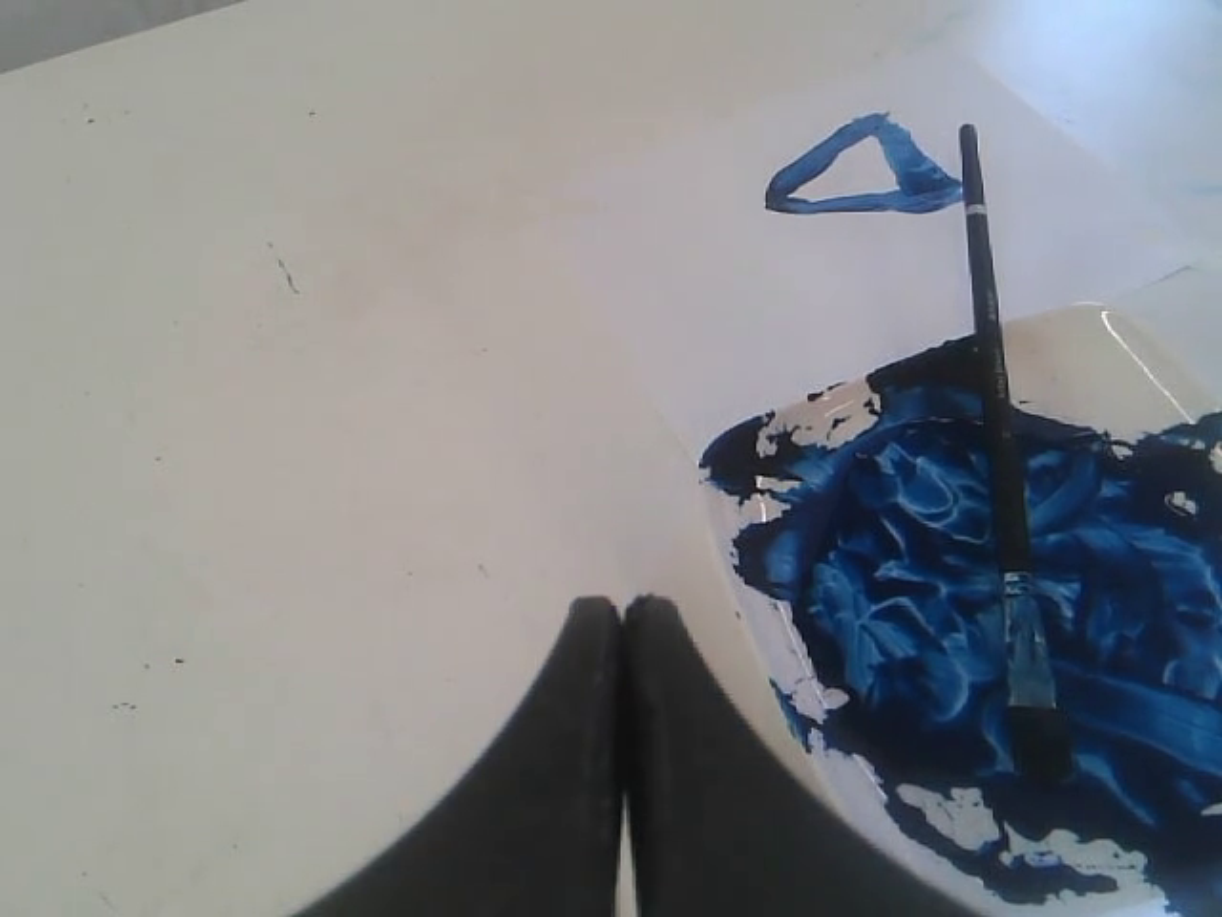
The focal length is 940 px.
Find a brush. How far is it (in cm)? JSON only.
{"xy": [1041, 744], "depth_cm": 34.0}
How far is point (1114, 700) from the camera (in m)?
0.349
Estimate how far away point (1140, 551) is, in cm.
38.4
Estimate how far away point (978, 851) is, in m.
0.319
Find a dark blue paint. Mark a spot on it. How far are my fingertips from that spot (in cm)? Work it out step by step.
Where the fingertips would meet: at (621, 666), depth ≈ 12.0 cm
Dark blue paint: at (875, 553), depth ≈ 38.5 cm
Forward = object depth - fingertip depth = 38.5 - 12.0 = 26.5 cm
Right of the fingertips ≈ 10.7 cm
Down from the fingertips ≈ 2.4 cm
Distance = sqrt(forward^2 + right^2 + down^2) = sqrt(26.5^2 + 10.7^2 + 2.4^2) = 28.7 cm
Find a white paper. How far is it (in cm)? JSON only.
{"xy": [745, 306], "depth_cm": 47.3}
